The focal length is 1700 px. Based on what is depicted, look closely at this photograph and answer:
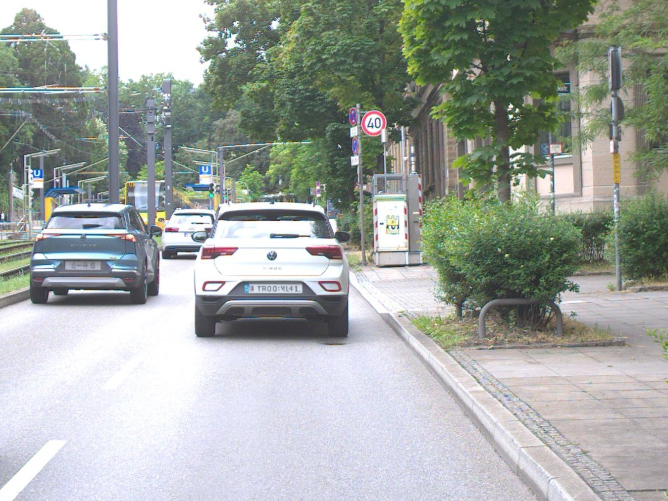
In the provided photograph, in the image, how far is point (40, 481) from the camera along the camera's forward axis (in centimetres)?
936

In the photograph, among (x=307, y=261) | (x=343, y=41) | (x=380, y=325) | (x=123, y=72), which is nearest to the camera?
(x=307, y=261)

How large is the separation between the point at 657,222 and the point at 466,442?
13976 millimetres

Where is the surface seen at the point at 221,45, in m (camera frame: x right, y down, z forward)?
(-4.07, -7.35, 61.12)

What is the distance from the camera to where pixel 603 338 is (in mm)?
16024

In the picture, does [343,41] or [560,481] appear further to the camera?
[343,41]

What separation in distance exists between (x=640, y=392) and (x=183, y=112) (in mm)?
63135

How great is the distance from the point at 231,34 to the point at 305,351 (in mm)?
44563

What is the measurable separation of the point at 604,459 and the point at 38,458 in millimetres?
3369

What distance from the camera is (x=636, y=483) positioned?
331 inches

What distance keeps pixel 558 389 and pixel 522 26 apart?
5327 mm

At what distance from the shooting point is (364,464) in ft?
33.1

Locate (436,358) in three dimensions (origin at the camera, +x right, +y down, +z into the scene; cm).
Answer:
(97, 102, 1616)

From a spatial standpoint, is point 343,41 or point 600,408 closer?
point 600,408

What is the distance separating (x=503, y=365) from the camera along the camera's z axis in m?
14.3

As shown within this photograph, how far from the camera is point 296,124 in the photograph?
218 ft

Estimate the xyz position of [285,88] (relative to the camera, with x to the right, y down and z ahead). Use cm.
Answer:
(-161, -543, 5702)

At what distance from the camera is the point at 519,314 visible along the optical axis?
16.6 meters

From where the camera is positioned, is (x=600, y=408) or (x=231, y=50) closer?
(x=600, y=408)

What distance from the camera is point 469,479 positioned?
31.1 feet

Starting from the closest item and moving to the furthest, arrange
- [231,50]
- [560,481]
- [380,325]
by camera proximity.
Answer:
1. [560,481]
2. [380,325]
3. [231,50]

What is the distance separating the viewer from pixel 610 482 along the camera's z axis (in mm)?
8475

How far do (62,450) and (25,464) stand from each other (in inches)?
23.7
